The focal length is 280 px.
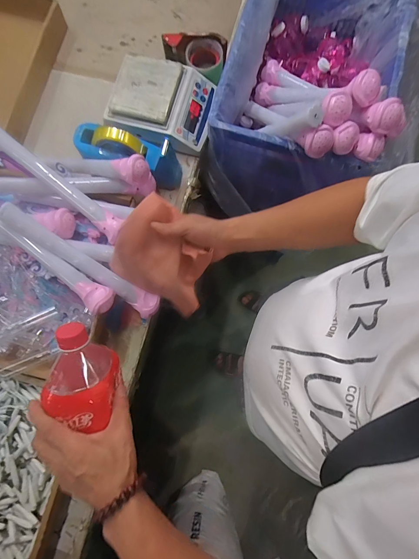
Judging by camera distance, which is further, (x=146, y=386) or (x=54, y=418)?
(x=146, y=386)

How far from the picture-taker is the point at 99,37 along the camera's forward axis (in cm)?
71.6

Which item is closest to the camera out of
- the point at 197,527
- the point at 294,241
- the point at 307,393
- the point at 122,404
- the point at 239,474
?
the point at 307,393

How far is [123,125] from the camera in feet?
1.986

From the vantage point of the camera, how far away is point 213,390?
1260 mm

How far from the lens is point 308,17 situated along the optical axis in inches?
30.39

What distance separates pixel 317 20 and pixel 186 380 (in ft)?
4.286

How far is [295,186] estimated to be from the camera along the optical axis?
644 millimetres

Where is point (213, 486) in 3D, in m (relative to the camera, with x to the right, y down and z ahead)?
(0.015, 0.838, 1.135)

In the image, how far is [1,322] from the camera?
0.499 m

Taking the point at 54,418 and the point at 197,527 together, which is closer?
the point at 54,418

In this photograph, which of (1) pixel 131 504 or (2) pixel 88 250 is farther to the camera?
(2) pixel 88 250

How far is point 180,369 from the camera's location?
125.1cm

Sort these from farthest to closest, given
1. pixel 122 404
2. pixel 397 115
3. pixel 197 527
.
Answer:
pixel 197 527, pixel 397 115, pixel 122 404

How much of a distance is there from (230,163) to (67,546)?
0.831 m

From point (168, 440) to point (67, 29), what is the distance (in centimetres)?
143.1

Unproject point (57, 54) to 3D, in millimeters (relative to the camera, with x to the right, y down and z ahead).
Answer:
(-383, -569, 707)

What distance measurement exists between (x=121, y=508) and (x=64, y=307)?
14.81 inches

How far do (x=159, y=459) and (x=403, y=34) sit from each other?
1516mm

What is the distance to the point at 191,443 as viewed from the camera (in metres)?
1.219

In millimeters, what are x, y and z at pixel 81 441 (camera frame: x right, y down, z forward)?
(-136, 173, 298)

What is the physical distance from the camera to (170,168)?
582 millimetres

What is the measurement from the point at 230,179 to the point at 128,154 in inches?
9.65
